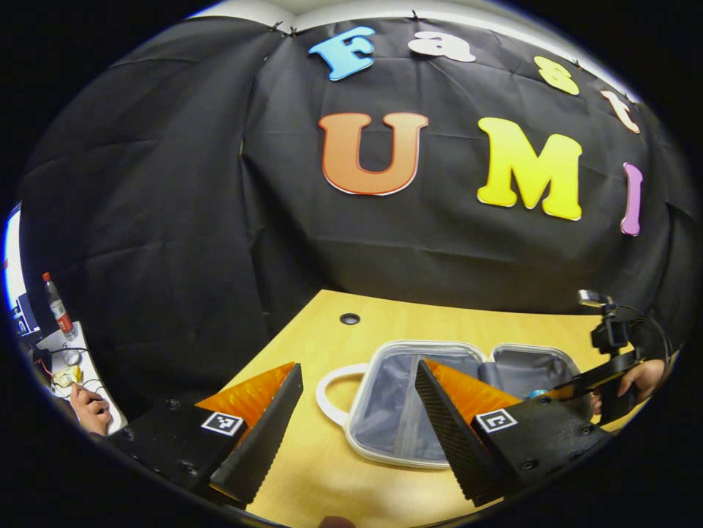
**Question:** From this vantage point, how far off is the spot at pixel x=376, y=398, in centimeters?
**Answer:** 27.3 cm or so.

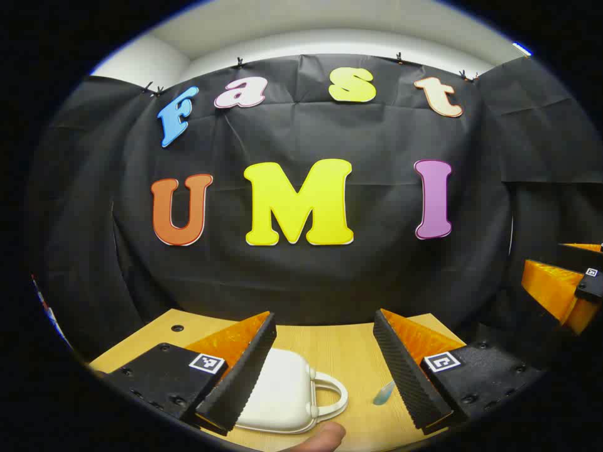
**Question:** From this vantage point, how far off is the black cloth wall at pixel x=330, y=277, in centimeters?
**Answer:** 58.3 cm or so.

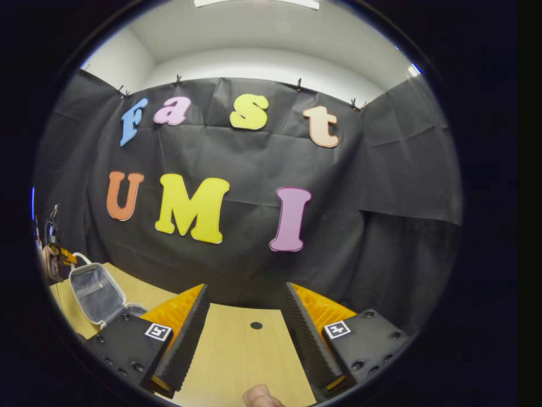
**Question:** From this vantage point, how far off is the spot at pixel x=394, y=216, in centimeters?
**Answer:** 73.9 cm or so.

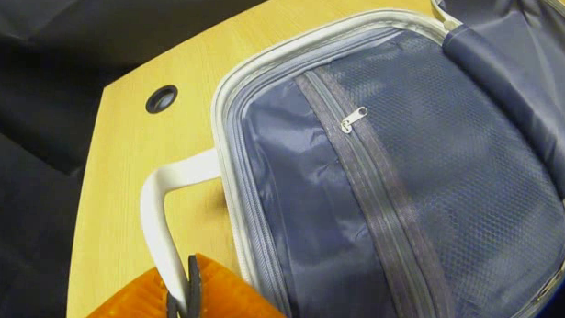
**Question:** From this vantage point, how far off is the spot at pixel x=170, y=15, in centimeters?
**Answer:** 38.9 cm or so.

